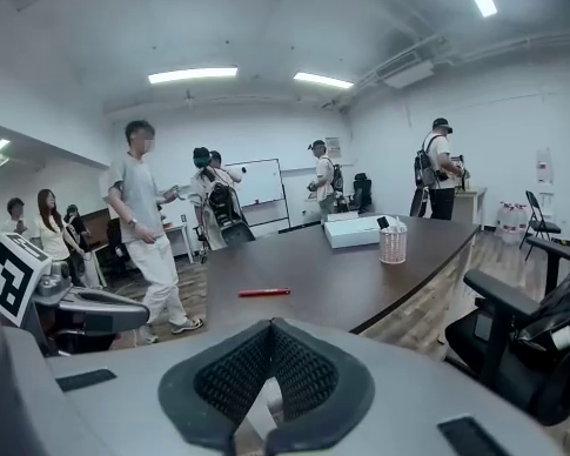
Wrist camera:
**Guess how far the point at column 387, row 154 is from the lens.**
around 382.6 centimetres

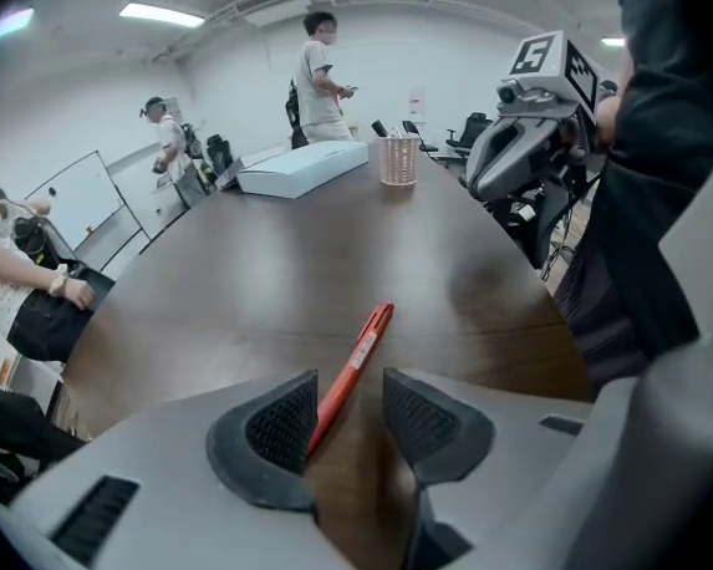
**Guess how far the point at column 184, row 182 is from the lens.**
around 143.8 centimetres

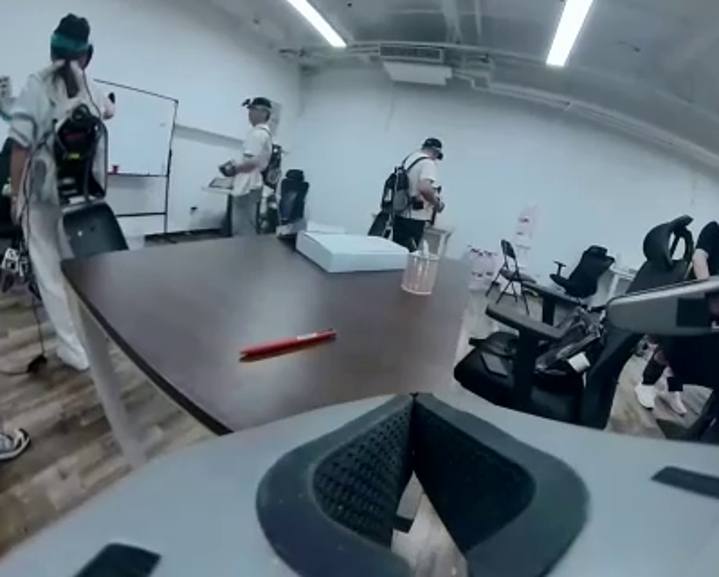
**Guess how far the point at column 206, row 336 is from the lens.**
around 37.8 centimetres

